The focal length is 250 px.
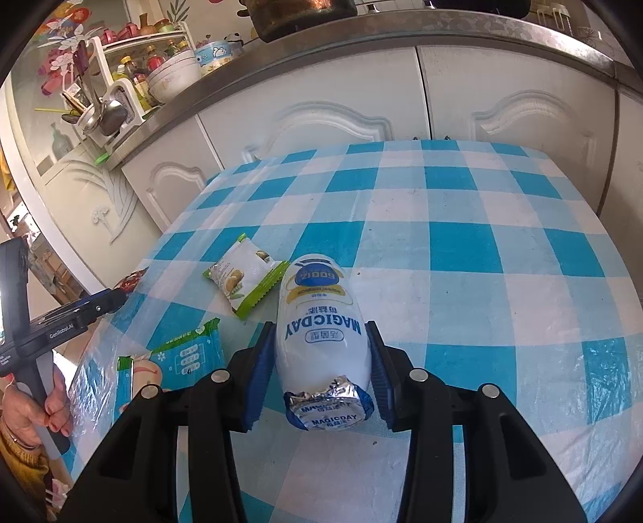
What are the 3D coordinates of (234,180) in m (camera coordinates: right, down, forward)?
(-0.158, -0.152, 0.400)

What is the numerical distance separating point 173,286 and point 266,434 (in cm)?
19.0

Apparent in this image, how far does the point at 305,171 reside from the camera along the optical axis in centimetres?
33.3

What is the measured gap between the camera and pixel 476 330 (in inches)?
4.83

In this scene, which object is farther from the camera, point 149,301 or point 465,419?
point 149,301

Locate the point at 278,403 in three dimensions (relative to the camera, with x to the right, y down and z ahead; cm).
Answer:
(-2.6, 7.9, 12.5)

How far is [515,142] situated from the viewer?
0.272 meters

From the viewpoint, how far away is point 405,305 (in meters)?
0.150

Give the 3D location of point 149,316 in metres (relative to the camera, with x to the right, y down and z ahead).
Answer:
(-0.182, 0.052, 0.209)

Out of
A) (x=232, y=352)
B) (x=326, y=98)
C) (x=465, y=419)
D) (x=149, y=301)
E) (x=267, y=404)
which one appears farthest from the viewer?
(x=326, y=98)

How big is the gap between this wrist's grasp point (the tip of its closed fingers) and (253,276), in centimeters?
7.8

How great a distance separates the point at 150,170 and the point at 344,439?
722 millimetres

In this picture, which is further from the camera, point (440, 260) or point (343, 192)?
point (343, 192)

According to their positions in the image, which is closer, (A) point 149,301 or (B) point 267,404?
(B) point 267,404

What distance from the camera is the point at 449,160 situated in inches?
10.33

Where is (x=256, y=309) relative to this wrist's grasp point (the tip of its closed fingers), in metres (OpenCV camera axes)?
(-0.051, -0.004, 0.049)

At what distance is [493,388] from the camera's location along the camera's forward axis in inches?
2.39

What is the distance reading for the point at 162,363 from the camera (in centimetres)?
14.4

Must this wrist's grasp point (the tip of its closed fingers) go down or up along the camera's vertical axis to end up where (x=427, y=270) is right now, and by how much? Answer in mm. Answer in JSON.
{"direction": "up", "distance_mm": 33}

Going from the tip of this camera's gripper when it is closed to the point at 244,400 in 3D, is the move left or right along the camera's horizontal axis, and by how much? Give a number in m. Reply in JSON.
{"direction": "left", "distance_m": 0.026}

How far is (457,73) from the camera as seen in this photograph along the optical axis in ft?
0.768

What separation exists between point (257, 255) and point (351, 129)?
288 mm

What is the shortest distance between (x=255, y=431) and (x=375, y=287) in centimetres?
12.0

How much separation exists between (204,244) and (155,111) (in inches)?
17.00

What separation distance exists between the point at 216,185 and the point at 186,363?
14.28 inches

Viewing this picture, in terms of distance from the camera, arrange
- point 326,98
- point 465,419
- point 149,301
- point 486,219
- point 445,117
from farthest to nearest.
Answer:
point 326,98 > point 445,117 > point 149,301 > point 486,219 > point 465,419

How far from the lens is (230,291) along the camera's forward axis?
17.8 cm
